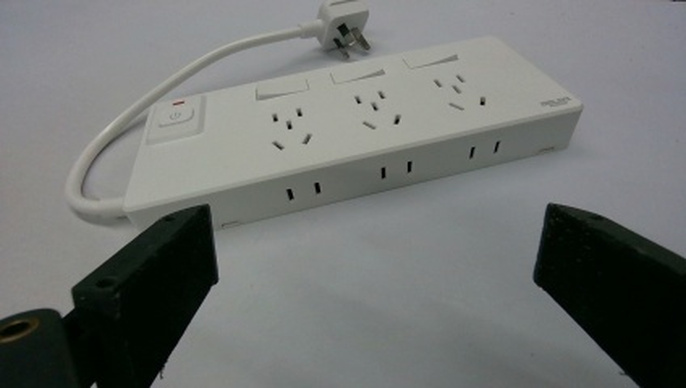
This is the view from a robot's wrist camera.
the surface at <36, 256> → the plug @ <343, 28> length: 229 millimeters.
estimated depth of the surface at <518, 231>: 148 millimeters.
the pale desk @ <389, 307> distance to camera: 131 millimeters.
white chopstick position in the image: Not found.
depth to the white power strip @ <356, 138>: 163 millimeters.
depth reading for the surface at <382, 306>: 132 millimeters.
